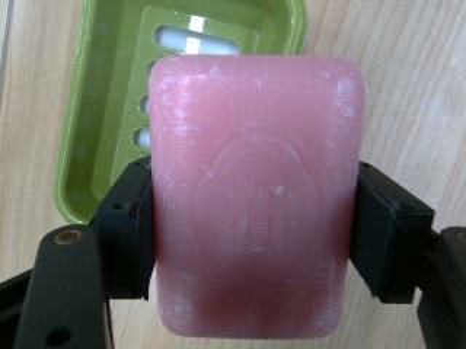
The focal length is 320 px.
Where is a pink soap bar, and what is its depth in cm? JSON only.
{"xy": [255, 117], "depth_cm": 6.2}
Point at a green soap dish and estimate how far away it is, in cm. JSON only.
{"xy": [134, 31], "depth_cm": 14.8}
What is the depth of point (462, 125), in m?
0.16
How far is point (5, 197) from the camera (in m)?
0.18
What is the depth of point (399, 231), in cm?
6.2
